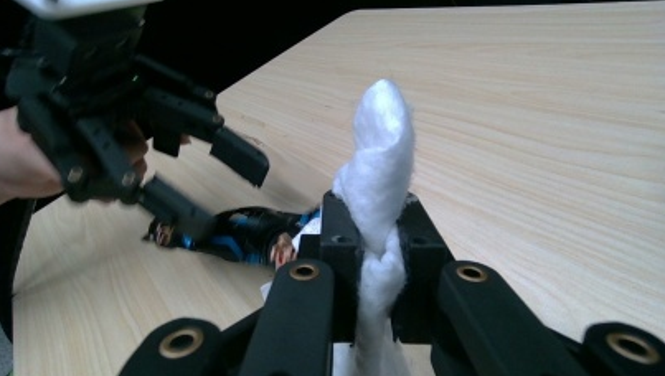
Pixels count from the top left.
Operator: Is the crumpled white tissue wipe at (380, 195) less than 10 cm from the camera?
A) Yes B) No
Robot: A
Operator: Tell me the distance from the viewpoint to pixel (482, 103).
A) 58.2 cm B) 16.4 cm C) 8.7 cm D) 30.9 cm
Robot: D
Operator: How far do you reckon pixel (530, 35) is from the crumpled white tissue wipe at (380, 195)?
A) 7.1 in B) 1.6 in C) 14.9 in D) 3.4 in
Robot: C
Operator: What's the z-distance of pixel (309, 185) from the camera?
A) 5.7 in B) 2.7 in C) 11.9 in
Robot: C
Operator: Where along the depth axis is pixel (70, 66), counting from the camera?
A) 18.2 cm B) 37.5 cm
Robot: A
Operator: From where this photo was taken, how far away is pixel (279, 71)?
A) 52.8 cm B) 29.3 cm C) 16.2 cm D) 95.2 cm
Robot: A
